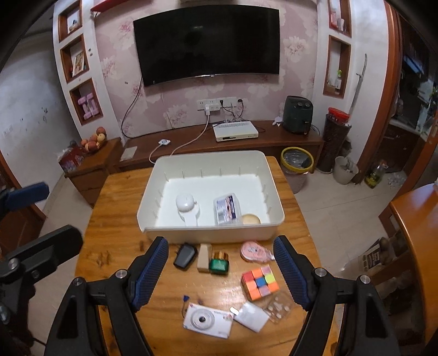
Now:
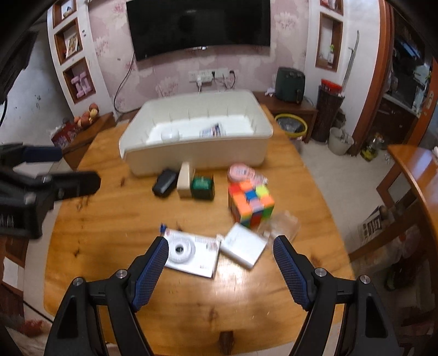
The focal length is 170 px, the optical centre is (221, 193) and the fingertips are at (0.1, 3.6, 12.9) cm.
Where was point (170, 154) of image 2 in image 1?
[189, 234]
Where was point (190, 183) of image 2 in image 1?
[208, 264]
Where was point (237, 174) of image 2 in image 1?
[249, 252]
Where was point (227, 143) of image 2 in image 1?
[242, 230]
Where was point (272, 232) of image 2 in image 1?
[275, 305]
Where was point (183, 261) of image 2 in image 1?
[205, 328]
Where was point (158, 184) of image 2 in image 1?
[179, 259]
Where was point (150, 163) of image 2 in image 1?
[170, 237]
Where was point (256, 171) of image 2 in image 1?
[265, 248]
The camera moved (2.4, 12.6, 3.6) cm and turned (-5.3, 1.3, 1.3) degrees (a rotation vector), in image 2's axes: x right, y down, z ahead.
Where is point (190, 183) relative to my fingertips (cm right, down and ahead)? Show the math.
Match in image 1: (208, 264)
Lens distortion: too large to triangulate
Estimated depth ≈ 28.6 cm
Right of the camera = (x − centre x) × depth ÷ focal length = (190 − 221) × 28.6 ÷ 170 = -5.2 cm
Down from the camera = (y − centre y) × depth ÷ focal length = (183 − 193) × 28.6 ÷ 170 = -1.7 cm
Offset = (right, down, depth) − fingertips = (-5.2, -1.7, 28.6) − (0.1, 3.6, 12.9) = (-5.3, -5.3, 15.7) cm
Would the fingertips close on that exact spot? no
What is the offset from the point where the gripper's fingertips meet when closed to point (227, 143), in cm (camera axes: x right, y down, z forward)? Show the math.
Match in image 1: (242, 230)
Lens distortion: small
With the camera's turn undone = (242, 230) rotated by (5.3, -1.3, -1.3) degrees = (238, 213)
Disparity in y = 213 − 143 = 70 px
Pixels from centre = 213 − 193 = 20 px
Depth = (focal length × move down − pixels from centre × move ahead) ÷ disparity = (170 × 12.6 − 20 × 3.6) ÷ 70 = (2142 − 72) ÷ 70 = 2070 ÷ 70 = 29.6 cm
Right of the camera ≈ 1.1 cm
Down from the camera ≈ -8.9 cm
Offset = (right, down, depth) − fingertips = (1.1, -8.9, 29.6) − (0.1, 3.6, 12.9) = (1.0, -12.5, 16.7) cm
Would the fingertips close on that exact spot? no
